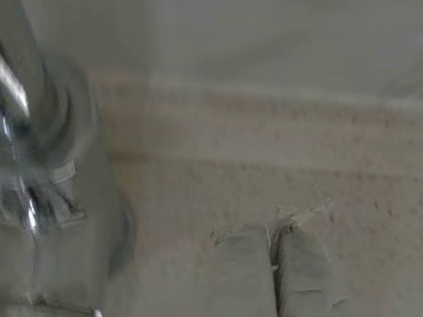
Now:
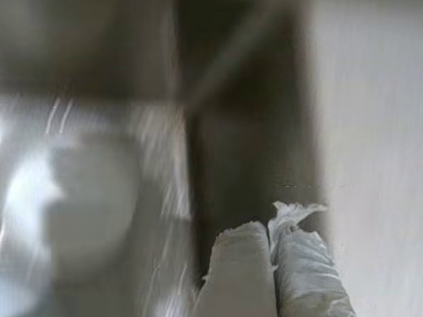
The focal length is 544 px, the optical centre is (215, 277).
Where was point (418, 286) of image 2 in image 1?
out of view
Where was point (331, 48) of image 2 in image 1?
out of view
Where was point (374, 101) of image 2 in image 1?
out of view
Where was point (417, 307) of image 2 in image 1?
out of view
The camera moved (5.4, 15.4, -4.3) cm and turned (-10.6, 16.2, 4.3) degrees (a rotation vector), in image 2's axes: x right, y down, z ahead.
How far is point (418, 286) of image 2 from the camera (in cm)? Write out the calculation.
Match in image 1: out of view, so can't triangulate
Depth by eye ~ 35.1 cm
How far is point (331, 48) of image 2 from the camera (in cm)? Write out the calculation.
Match in image 1: out of view, so can't triangulate
Depth by eye ~ 33.8 cm
